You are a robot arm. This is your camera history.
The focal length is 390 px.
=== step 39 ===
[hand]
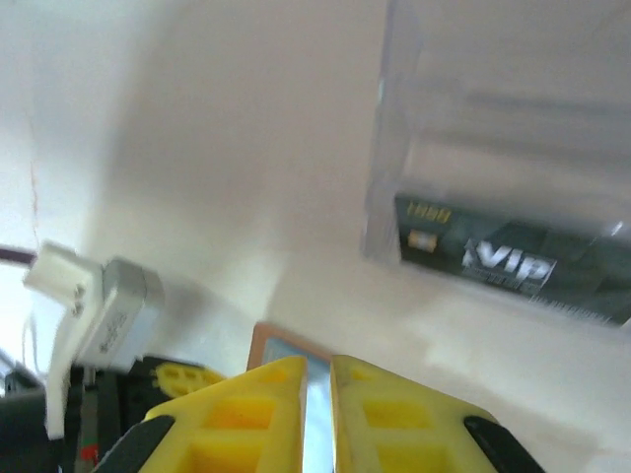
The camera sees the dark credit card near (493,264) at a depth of 0.148 m.
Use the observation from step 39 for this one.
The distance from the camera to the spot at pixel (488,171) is 0.168 m.
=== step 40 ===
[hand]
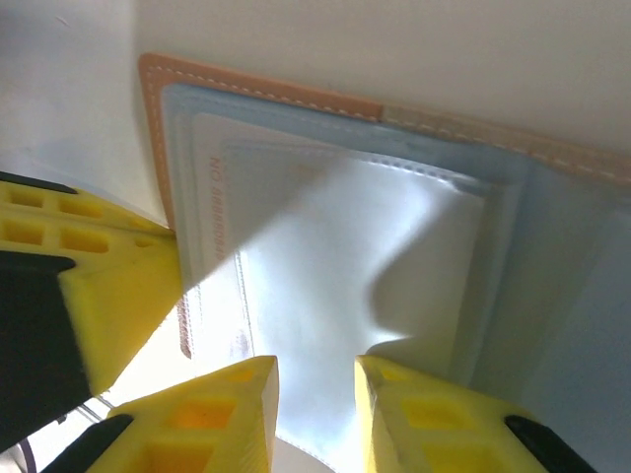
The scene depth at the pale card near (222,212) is 0.092 m.
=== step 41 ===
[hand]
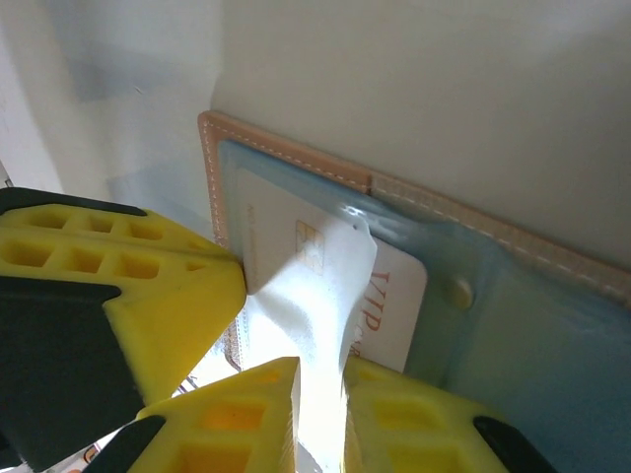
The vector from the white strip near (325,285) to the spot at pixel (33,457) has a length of 0.082 m.
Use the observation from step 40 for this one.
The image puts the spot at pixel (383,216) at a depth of 0.072 m.
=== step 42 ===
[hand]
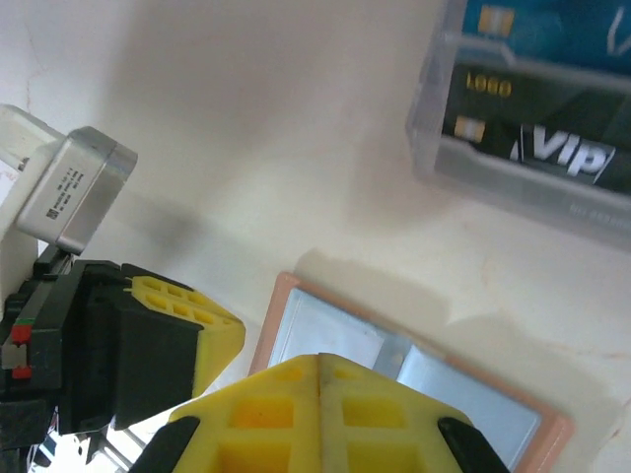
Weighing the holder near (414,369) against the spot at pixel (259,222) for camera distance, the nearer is the holder near (414,369).
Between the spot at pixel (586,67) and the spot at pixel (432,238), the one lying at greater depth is the spot at pixel (432,238).
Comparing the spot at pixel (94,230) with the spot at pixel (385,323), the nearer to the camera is the spot at pixel (94,230).
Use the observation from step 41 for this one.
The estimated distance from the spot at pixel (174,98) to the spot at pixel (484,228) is 0.097 m.
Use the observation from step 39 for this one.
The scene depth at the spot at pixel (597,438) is 0.164 m.
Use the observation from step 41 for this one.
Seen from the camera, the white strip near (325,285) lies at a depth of 0.091 m.
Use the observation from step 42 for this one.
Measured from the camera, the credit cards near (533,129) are 0.136 m away.
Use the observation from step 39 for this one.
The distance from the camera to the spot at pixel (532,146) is 0.158 m.
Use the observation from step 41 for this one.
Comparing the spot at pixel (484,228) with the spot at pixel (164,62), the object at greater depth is the spot at pixel (164,62).
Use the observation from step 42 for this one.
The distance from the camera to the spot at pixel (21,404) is 0.128 m.
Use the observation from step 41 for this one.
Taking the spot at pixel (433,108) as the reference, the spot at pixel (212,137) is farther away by 0.046 m.
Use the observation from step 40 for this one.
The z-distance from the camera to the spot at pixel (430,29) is 0.061 m.
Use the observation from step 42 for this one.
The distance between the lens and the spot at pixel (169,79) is 0.256 m.
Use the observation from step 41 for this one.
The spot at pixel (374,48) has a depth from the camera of 0.064 m.
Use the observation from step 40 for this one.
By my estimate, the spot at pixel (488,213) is 0.063 m from the camera.
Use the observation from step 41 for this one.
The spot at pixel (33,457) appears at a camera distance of 0.093 m.
